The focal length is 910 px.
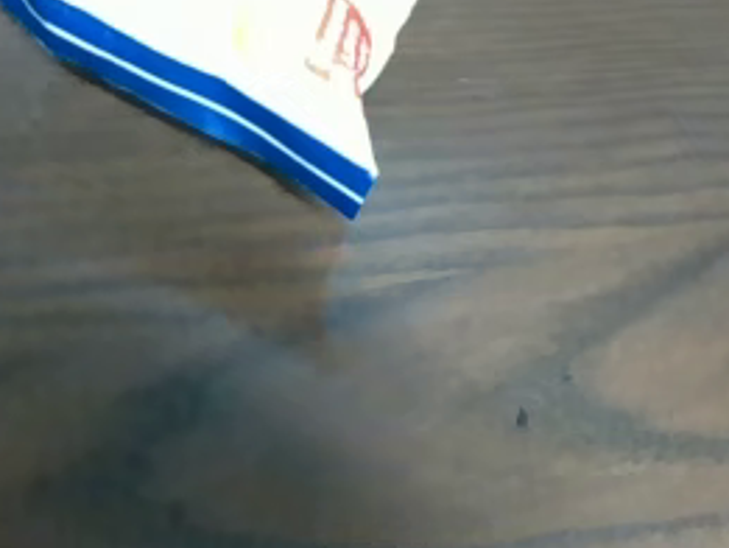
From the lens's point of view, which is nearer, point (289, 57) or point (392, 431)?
point (289, 57)

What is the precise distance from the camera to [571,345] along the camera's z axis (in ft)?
0.805

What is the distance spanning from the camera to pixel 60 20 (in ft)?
0.719

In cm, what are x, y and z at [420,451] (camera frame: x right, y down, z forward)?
(1.5, 4.4, 22.6)

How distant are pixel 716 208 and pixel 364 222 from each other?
0.112m

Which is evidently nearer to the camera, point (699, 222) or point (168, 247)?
point (168, 247)

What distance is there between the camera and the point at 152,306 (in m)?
0.231

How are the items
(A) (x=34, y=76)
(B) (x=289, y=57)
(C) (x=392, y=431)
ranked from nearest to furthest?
(B) (x=289, y=57) → (C) (x=392, y=431) → (A) (x=34, y=76)

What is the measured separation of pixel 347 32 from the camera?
211mm

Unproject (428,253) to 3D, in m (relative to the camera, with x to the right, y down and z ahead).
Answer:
(0.018, -0.006, 0.250)

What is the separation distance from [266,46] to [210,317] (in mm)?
69

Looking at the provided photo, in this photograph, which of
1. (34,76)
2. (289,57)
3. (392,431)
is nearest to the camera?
(289,57)

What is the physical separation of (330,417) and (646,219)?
114mm

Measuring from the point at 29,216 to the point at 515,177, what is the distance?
129mm

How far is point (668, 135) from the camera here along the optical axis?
0.921ft

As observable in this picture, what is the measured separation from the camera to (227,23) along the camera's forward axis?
7.99 inches

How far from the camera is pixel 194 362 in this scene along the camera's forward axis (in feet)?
0.745

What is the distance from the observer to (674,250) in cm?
26.4

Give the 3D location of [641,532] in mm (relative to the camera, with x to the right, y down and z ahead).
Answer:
(72, 67, 226)

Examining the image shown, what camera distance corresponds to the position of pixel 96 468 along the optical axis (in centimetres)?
21.4

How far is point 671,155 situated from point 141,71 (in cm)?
15.8

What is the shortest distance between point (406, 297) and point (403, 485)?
0.164 feet

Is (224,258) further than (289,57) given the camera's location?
Yes
